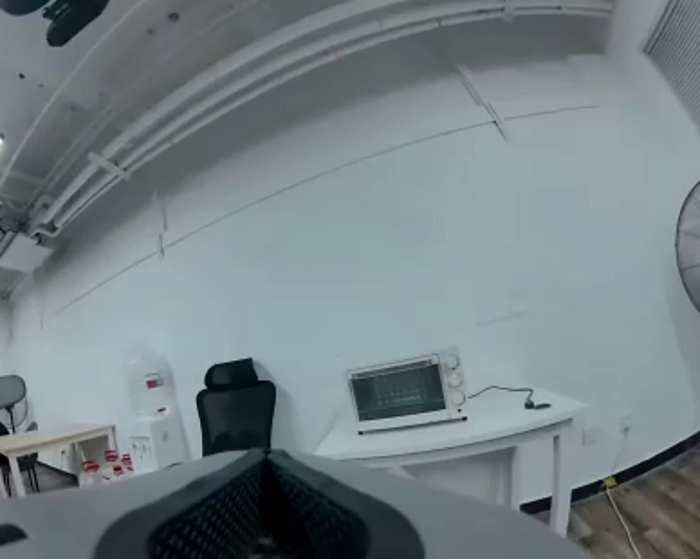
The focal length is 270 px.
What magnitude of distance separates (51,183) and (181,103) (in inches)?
70.36

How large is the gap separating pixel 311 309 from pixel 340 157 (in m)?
0.96

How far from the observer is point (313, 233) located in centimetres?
160.3

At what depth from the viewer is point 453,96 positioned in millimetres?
1645

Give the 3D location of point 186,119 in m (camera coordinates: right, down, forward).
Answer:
(-1.001, -1.112, 1.488)

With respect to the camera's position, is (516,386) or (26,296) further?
(26,296)

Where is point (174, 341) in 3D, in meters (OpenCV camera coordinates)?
(-1.244, 0.430, 1.631)

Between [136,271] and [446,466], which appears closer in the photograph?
[446,466]

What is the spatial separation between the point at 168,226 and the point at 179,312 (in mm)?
749

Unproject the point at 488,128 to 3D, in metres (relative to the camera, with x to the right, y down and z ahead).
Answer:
(0.849, -0.890, 1.557)

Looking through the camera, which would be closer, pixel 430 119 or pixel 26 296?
pixel 430 119

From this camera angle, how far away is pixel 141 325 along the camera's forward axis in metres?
1.72

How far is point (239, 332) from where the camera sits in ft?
5.11

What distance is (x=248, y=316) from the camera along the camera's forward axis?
1.57m

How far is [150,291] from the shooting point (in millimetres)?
1760

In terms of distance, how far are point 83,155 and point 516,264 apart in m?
3.69

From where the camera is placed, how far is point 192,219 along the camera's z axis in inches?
71.56

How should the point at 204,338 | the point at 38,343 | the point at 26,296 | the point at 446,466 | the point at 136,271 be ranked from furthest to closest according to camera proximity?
the point at 26,296 > the point at 38,343 > the point at 136,271 > the point at 204,338 > the point at 446,466

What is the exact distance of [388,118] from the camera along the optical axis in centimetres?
168.8

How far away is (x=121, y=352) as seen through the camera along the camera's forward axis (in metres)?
1.71

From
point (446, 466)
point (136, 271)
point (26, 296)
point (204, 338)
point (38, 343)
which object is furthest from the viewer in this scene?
point (26, 296)

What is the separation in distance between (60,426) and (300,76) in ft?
13.56

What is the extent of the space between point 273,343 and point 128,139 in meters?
1.71
